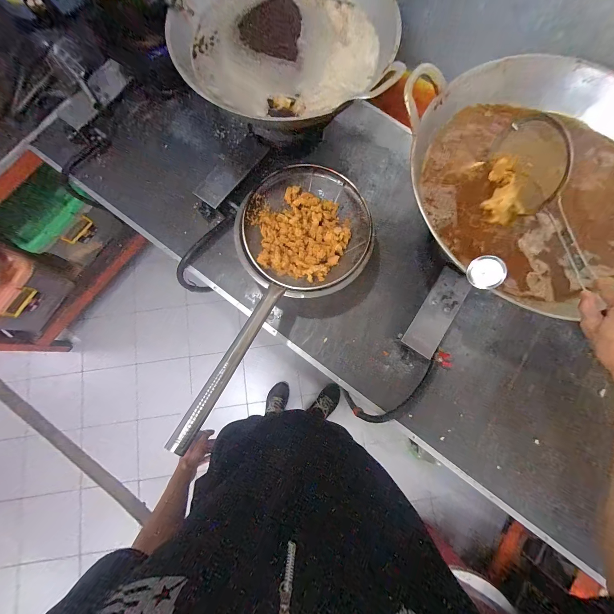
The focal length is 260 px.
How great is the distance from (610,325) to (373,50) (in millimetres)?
717

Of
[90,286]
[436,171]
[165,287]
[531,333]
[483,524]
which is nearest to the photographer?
[436,171]

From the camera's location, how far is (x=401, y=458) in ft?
4.602

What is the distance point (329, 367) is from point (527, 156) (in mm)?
628

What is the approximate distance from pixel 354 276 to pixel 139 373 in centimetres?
157.7

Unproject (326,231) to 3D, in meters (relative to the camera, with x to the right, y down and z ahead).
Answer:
(0.051, -0.199, 0.687)

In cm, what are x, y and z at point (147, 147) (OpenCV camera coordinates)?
(-48.5, -48.5, 80.0)

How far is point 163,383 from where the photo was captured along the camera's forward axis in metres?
1.655

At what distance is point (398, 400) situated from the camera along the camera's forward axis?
0.675 m

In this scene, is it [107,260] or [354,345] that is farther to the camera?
[107,260]

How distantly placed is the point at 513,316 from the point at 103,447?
1.989 meters

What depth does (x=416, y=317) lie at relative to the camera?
0.670 metres

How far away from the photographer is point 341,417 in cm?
141.8

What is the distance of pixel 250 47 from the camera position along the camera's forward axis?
60.9cm

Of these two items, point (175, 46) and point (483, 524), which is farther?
point (483, 524)

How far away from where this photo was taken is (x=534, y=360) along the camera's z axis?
27.66 inches

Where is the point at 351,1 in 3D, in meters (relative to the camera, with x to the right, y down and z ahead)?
(0.106, -0.726, 0.623)

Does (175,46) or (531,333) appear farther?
(531,333)

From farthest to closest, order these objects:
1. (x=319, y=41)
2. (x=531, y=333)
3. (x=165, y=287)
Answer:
(x=165, y=287) → (x=531, y=333) → (x=319, y=41)

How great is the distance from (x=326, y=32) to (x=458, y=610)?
3.450ft

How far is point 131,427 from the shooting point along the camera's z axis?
5.040 ft

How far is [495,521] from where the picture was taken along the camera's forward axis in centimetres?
127.2

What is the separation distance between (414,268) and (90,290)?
169.9 centimetres
